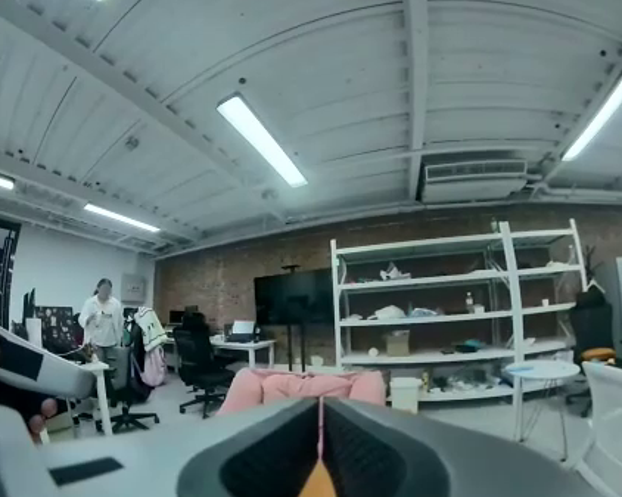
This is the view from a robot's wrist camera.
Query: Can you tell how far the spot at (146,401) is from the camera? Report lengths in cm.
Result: Estimated at 208.8 cm.
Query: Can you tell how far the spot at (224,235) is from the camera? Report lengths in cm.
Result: Estimated at 418.3 cm.
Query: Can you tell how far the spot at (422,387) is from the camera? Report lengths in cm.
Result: Estimated at 197.7 cm.
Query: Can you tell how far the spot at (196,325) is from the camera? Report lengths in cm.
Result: Estimated at 277.7 cm.
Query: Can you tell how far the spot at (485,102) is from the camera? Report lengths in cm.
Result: Estimated at 160.9 cm.
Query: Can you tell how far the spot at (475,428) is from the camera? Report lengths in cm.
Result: Estimated at 125.8 cm.
